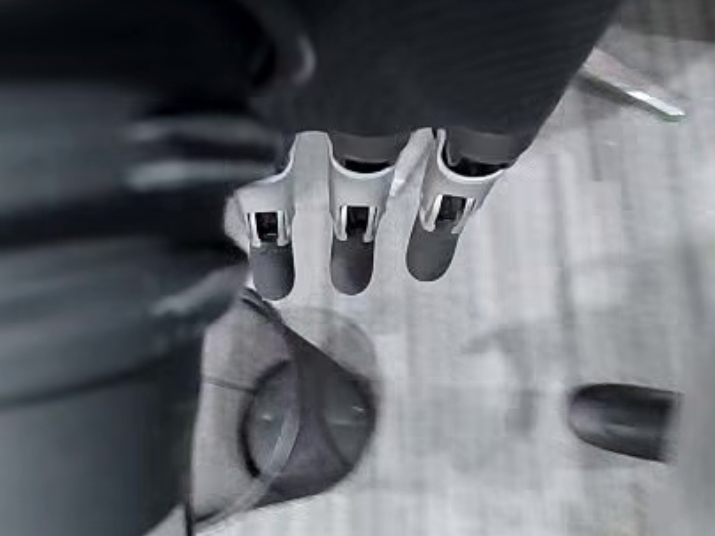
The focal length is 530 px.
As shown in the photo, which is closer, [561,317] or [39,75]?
[39,75]

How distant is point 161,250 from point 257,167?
0.61 inches

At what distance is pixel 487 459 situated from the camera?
56.2 centimetres

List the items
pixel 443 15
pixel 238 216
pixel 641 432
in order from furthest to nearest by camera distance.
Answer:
pixel 641 432 > pixel 238 216 > pixel 443 15

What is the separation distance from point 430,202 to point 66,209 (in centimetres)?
11.8

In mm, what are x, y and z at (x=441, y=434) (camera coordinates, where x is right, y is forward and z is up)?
(94, 584, -186)

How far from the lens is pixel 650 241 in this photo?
22.49 inches

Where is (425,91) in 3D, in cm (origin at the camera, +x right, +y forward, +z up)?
(1.0, 8.2, 2.6)

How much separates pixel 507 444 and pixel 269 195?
20.02 inches

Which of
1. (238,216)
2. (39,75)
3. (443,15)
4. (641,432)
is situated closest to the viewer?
(39,75)

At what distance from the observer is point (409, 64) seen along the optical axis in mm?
74

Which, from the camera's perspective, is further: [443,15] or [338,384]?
[338,384]

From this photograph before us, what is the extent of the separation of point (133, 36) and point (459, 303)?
0.593 m

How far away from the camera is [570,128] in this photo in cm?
63.0

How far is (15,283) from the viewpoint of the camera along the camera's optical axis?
0.042 metres

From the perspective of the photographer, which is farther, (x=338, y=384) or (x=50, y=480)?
(x=338, y=384)

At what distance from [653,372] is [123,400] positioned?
0.588 meters

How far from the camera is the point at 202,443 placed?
2.043ft

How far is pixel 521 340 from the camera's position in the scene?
58.4 centimetres

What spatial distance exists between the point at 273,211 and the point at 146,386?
0.294 ft

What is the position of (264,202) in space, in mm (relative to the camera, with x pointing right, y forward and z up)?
(-23, 133, 16)

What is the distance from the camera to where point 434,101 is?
86mm

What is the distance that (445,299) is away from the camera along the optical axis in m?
0.625
